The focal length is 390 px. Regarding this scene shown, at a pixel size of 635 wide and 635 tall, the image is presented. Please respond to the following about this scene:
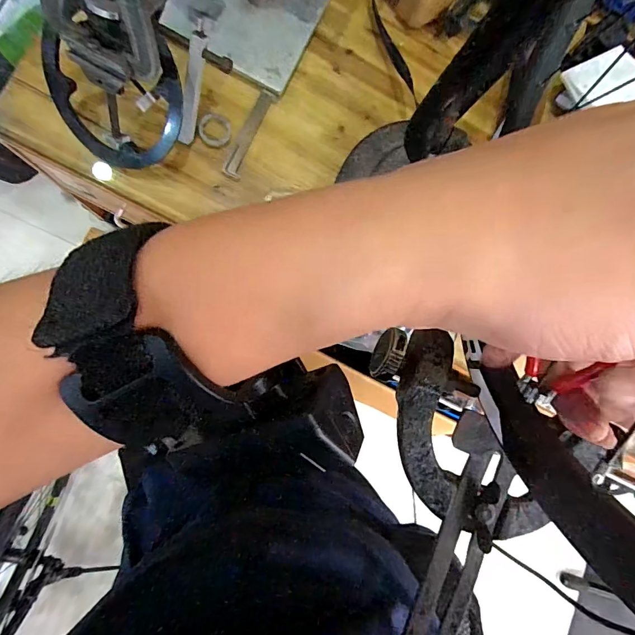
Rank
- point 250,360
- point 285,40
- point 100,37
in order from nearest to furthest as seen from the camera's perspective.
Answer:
point 250,360
point 100,37
point 285,40

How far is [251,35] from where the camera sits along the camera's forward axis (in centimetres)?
55.3

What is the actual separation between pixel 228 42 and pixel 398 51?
24.9 cm

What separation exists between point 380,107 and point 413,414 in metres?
0.534

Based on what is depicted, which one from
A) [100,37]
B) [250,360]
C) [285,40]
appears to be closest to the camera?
[250,360]

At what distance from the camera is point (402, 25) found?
1.939ft

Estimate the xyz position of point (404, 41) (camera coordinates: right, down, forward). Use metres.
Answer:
(0.130, -0.413, 0.589)

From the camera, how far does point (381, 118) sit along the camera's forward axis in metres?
0.591

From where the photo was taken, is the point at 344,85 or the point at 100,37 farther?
the point at 344,85

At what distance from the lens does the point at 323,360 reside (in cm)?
14.7

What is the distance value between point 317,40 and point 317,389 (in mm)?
612

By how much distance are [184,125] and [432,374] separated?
18.90 inches

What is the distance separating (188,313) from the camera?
9.6cm

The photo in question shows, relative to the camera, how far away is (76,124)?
51.0 cm

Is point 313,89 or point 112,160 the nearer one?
point 112,160

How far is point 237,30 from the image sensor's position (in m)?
0.548

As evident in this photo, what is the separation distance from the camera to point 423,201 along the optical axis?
114 millimetres

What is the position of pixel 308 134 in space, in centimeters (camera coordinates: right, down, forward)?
(-1.3, -26.8, 57.6)

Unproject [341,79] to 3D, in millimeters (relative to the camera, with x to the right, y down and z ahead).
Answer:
(35, -353, 583)

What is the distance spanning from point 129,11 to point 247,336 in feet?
1.350

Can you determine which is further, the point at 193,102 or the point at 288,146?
the point at 288,146

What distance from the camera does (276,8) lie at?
0.560 meters

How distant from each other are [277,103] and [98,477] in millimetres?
1262
